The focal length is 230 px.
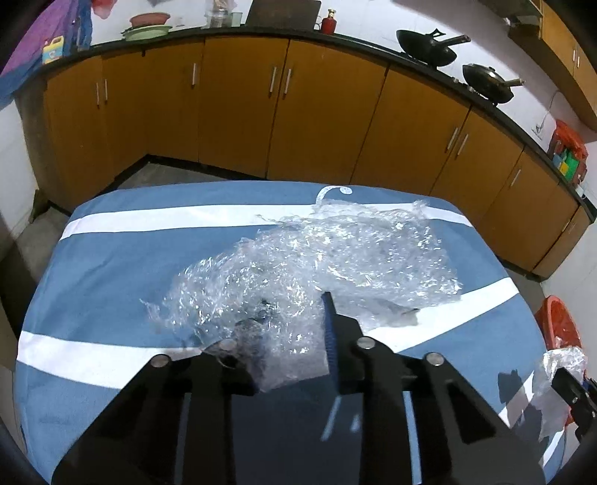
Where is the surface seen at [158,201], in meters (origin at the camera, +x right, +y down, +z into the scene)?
(-0.134, -0.039, 0.190)

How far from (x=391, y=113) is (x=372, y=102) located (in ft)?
0.290

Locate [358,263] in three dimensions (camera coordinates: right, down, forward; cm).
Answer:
(3.6, 1.3, 13.5)

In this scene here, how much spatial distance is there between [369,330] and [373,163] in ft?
2.944

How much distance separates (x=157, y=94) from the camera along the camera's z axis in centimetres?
81.0

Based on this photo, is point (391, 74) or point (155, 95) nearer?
point (391, 74)

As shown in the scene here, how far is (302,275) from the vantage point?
0.395 feet

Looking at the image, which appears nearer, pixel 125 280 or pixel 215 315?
pixel 215 315

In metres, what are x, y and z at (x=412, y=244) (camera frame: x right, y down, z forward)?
(0.080, 0.001, 0.147)

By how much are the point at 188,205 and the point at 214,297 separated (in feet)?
0.390

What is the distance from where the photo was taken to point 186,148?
1.009m

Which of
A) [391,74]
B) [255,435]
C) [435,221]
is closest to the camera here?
[255,435]

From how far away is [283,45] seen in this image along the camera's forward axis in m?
0.627

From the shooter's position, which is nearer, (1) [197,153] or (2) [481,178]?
(2) [481,178]

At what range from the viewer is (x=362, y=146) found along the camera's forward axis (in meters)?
0.864

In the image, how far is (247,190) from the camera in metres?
0.226

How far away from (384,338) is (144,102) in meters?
1.370

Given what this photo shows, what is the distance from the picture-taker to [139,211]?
17.6 centimetres

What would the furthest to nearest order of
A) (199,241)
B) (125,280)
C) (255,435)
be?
(199,241) > (125,280) > (255,435)

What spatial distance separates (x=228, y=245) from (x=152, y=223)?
7.5 centimetres

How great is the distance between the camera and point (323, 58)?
0.644 metres

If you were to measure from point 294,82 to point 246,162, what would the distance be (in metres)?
0.438

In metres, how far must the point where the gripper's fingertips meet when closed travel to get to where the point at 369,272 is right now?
0.047

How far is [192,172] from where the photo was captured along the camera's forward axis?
3.653ft

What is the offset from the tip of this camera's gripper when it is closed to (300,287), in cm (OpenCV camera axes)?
(0.2, -1.2, -1.4)

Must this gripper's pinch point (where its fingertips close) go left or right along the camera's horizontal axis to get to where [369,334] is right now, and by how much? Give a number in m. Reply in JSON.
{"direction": "right", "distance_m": 0.048}

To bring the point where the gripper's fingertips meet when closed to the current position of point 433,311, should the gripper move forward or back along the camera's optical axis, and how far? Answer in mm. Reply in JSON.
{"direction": "forward", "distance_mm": 32}
